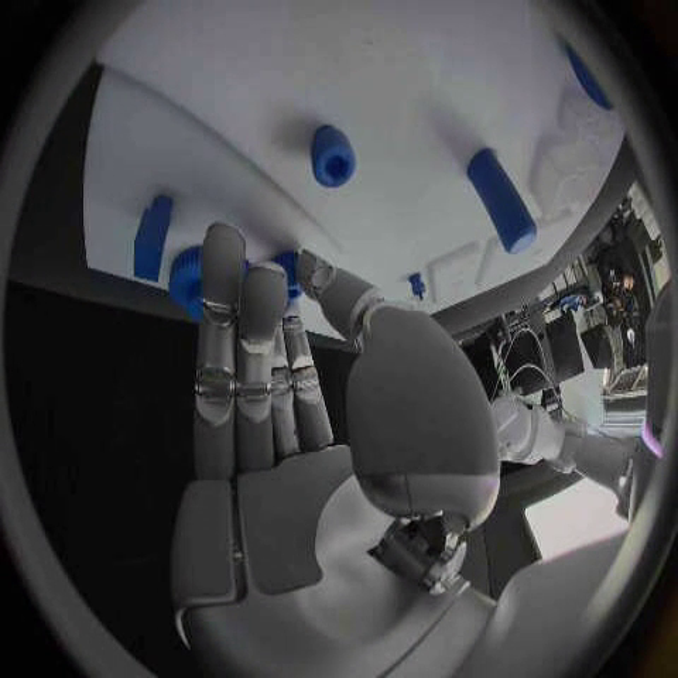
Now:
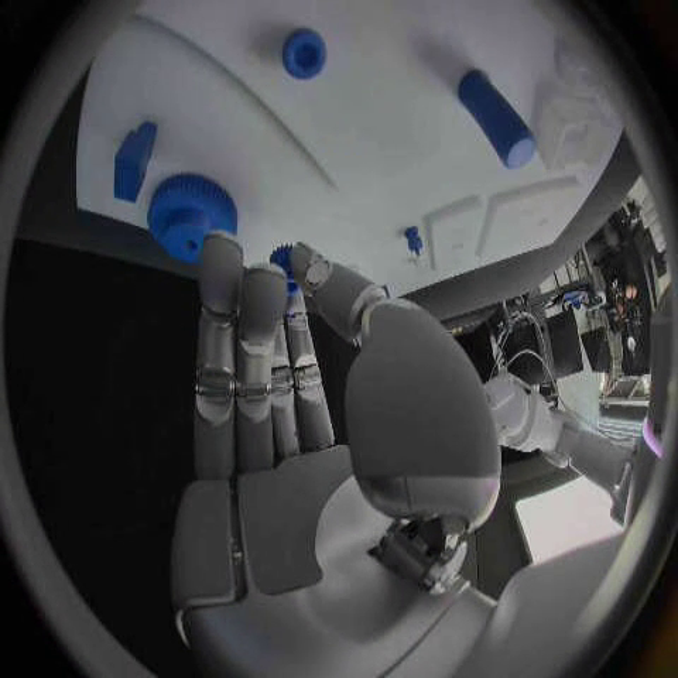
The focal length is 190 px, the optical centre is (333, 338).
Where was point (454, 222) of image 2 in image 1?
[454, 265]
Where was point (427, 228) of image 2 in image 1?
[429, 272]
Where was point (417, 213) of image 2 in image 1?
[420, 262]
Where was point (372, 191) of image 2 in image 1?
[379, 249]
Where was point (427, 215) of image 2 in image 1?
[429, 263]
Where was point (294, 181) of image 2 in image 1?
[306, 247]
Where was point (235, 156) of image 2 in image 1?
[248, 228]
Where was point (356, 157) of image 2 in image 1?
[366, 227]
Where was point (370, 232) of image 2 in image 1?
[376, 281]
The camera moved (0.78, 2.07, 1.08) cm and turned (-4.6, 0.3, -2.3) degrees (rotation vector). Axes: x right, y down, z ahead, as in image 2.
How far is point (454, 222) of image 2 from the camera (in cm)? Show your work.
Match in image 1: (454, 265)
Lens distortion: too large to triangulate
Depth ≈ 13.9 cm
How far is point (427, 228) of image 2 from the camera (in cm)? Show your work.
Match in image 1: (429, 272)
Lens distortion: too large to triangulate
Depth ≈ 15.4 cm
